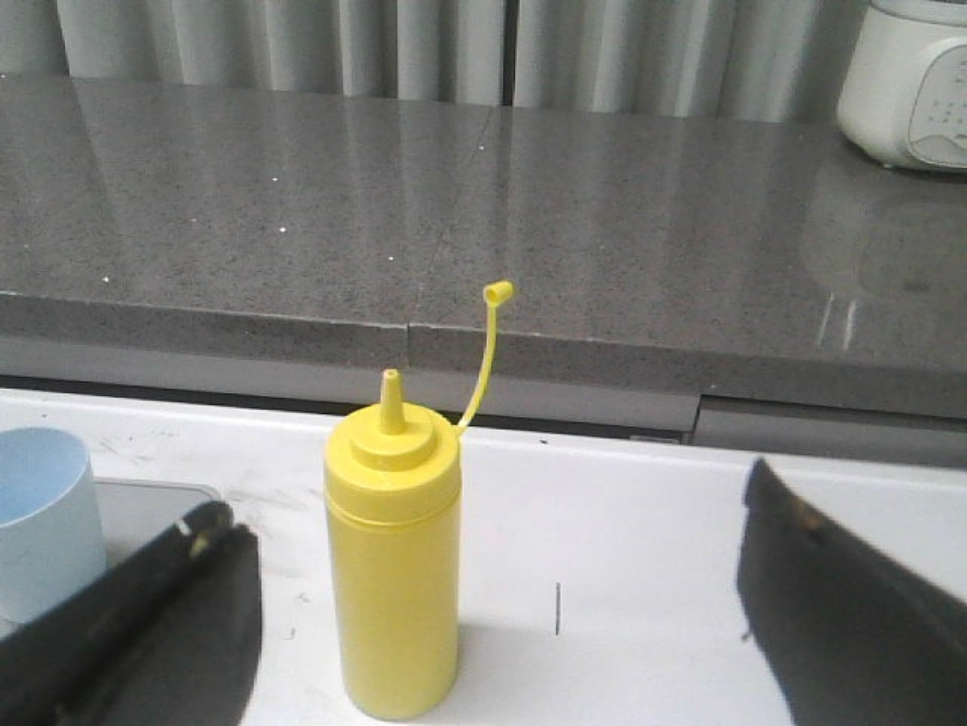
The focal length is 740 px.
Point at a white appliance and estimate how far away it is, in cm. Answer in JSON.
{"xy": [901, 109], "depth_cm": 82.6}
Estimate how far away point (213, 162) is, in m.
0.859
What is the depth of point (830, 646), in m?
0.089
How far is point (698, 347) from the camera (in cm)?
54.4
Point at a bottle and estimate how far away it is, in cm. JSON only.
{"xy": [395, 484], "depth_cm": 31.0}
